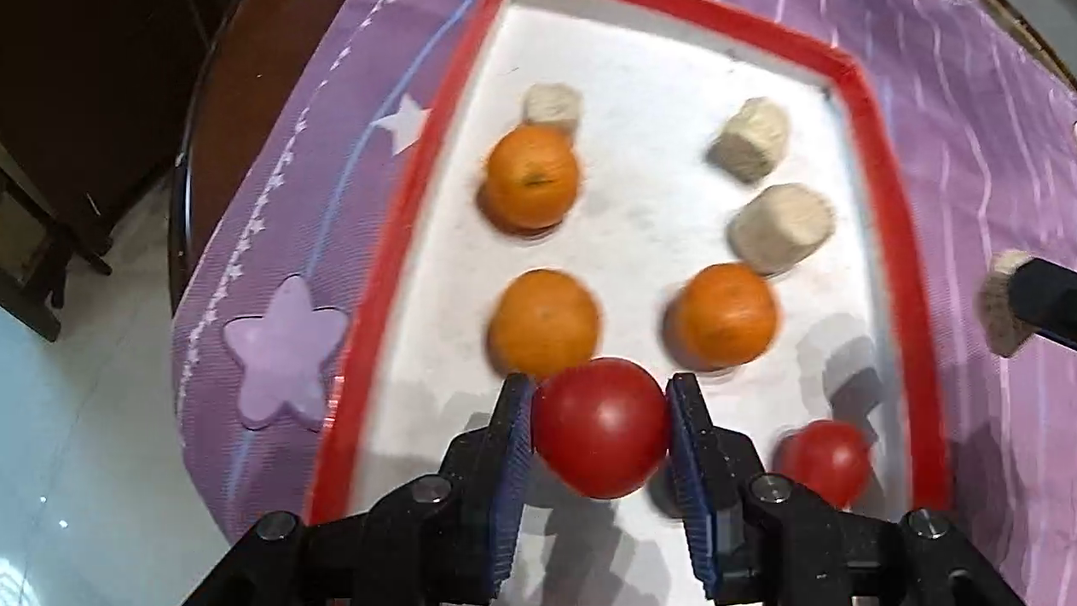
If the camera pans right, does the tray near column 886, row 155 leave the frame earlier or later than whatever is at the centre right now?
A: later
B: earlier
A
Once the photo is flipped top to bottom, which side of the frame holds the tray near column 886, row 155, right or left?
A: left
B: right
B
